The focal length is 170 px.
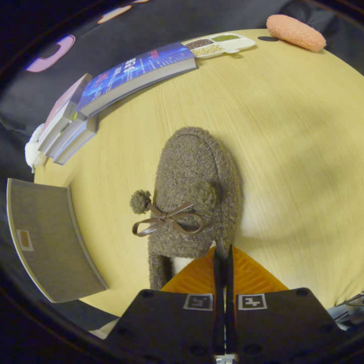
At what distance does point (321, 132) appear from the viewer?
156mm

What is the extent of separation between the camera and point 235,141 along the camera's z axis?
0.653 feet

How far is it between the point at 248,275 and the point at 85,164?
36.4cm

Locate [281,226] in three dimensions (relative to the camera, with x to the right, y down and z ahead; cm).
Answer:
(11.0, 6.0, 15.6)

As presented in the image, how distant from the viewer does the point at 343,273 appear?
102mm

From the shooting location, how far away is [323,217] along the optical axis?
13.7 centimetres

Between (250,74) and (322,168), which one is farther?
(250,74)

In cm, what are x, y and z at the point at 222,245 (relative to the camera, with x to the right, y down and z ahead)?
(3.0, 5.9, 12.3)

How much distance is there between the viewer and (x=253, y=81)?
0.700ft

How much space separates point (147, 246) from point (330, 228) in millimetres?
244

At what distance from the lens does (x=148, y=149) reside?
24.8 centimetres

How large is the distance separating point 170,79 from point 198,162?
0.262m

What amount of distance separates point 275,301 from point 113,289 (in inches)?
12.29

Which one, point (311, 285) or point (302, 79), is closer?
point (311, 285)

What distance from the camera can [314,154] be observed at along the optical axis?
15.6 cm

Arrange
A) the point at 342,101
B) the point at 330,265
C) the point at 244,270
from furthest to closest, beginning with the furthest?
the point at 342,101
the point at 330,265
the point at 244,270

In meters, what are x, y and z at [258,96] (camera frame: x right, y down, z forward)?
(0.106, -0.153, 0.203)

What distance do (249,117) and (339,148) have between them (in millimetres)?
139

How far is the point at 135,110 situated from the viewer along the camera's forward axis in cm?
28.8

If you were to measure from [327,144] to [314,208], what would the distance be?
10.4 centimetres

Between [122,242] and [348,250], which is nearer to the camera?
[348,250]

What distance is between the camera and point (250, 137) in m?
0.193

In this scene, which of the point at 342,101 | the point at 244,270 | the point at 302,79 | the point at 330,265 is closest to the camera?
the point at 244,270
